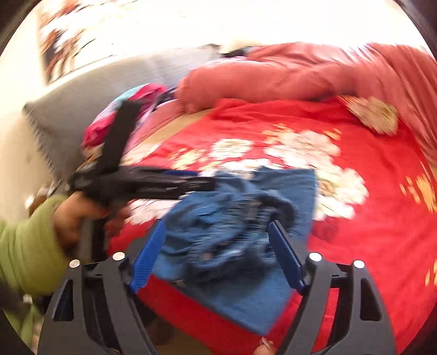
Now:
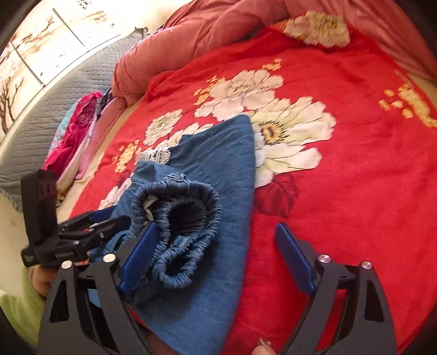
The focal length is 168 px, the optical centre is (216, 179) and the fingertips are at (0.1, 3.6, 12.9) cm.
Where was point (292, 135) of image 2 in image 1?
[339, 194]
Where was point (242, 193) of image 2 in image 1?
[308, 220]
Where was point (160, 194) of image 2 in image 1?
[266, 200]
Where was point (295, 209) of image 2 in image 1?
[335, 239]
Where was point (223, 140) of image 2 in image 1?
[298, 182]
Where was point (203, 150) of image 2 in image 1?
[280, 183]
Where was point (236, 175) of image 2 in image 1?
[305, 207]
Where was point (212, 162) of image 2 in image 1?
[287, 193]
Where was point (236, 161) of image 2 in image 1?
[306, 198]
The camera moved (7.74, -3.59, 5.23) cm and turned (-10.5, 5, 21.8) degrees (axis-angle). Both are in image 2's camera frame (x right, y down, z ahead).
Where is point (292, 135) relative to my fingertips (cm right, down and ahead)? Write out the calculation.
Same point in image 1: (339, 194)
Lens distortion: too large to triangulate
Depth by eye ≈ 16.6 cm
Right of the camera ≈ 8.3 cm
Down from the camera ≈ -4.8 cm
Offset = (right, down, depth) − fingertips = (8.3, -4.8, 16.6) − (0.1, 3.6, 12.9) = (8.2, -8.4, 3.7) cm
Between the fingers? no
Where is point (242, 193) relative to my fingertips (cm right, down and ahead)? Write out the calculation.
Same point in image 1: (308, 220)
Lens distortion: too large to triangulate
Depth by eye ≈ 13.9 cm
Right of the camera = (x − centre x) × depth ÷ focal length = (242 − 216) × 13.9 ÷ 168 = 2.2 cm
Down from the camera = (y − centre y) × depth ÷ focal length = (193 − 179) × 13.9 ÷ 168 = 1.2 cm
Offset = (right, down, depth) − fingertips = (2.2, 1.2, 13.9) − (0.1, 3.6, 12.9) = (2.1, -2.4, 1.0) cm
Between the fingers? no
